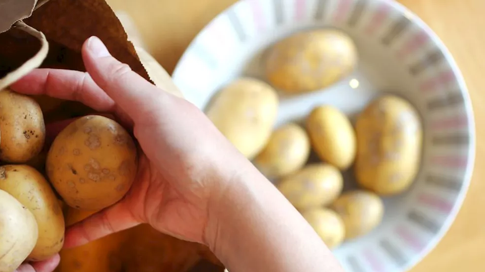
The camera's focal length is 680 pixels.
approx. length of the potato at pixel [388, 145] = 8.0 cm.
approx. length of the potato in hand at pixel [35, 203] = 5.6 cm.
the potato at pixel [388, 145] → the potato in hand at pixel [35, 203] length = 29.9 cm.
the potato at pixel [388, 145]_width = 5.1 cm.
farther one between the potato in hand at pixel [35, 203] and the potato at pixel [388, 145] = The potato.
